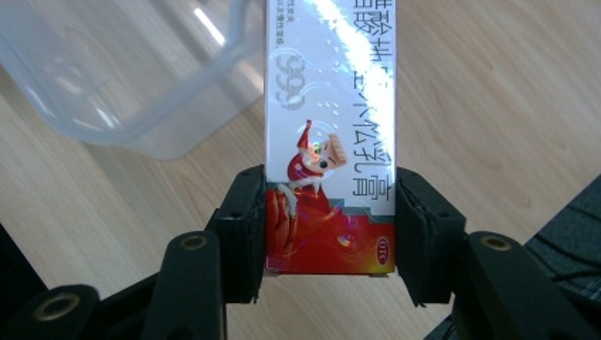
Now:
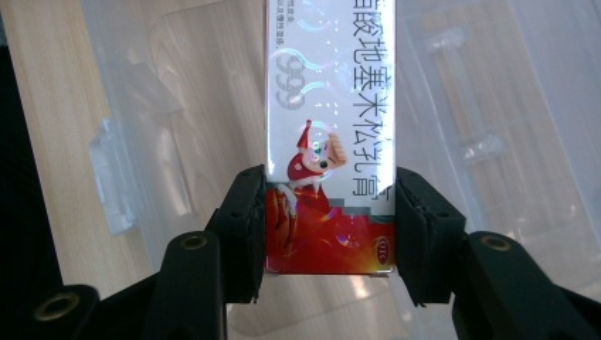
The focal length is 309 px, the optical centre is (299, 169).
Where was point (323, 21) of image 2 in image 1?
moved
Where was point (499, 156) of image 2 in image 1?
out of view
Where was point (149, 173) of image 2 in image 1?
[15, 45]
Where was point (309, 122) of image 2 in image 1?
moved
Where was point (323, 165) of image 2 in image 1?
moved
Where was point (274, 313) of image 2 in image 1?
[189, 130]
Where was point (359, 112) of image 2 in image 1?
moved
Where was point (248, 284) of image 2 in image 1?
on the gripper
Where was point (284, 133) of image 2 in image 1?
moved
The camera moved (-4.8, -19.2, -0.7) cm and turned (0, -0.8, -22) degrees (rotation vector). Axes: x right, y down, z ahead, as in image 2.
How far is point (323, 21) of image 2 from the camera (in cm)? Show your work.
In image 1: it moved, so can't triangulate
Depth by eye ≈ 9.3 cm
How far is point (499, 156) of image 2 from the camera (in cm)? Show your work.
In image 1: out of view, so can't triangulate
Depth by eye ≈ 30.3 cm
